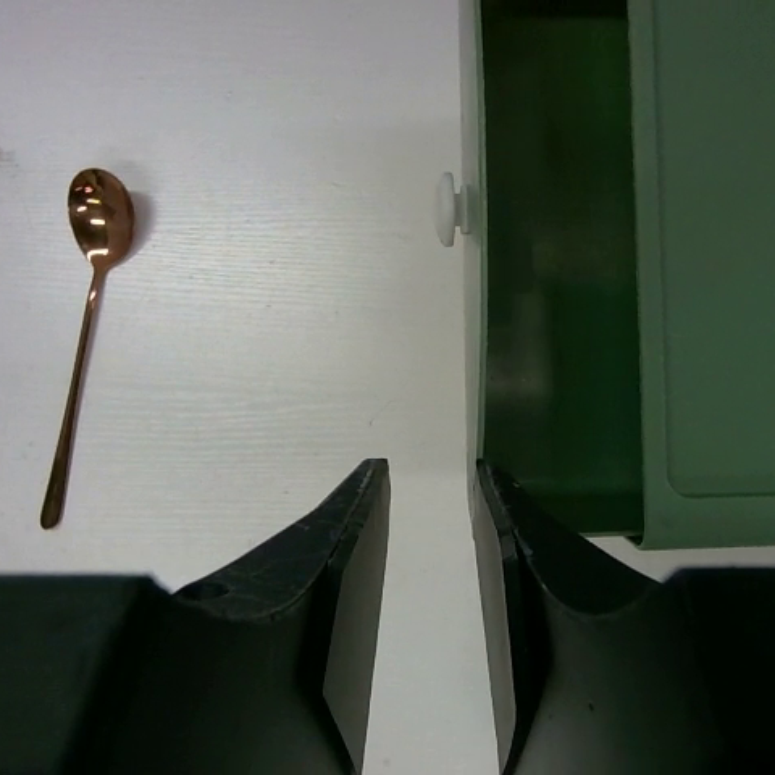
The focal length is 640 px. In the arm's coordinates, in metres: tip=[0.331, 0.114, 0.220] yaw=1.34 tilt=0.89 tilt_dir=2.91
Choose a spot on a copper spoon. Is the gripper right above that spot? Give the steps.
Copper spoon: pixel (102, 218)
Going straight down, the gripper lands at: (434, 435)
Offset right in the picture ≈ -0.183 m
Offset up in the picture ≈ 0.121 m
Picture right, in the arm's axes = (cos(yaw), sin(yaw)) = (cos(1.34), sin(1.34)) = (0.229, 0.973)
Picture up, in the arm's axes = (-sin(yaw), cos(yaw)) = (-0.973, 0.229)
Move = offset right · picture right + offset up · picture up = -0.183 · (0.229, 0.973) + 0.121 · (-0.973, 0.229) = (-0.160, -0.150) m
New position = tip + move = (0.331, 0.114) + (-0.160, -0.150) = (0.171, -0.036) m
Distance to move = √((-0.160)² + (-0.150)²) = 0.219 m
Lined up (within 0.02 m)? 0.219 ≥ 0.02, so no
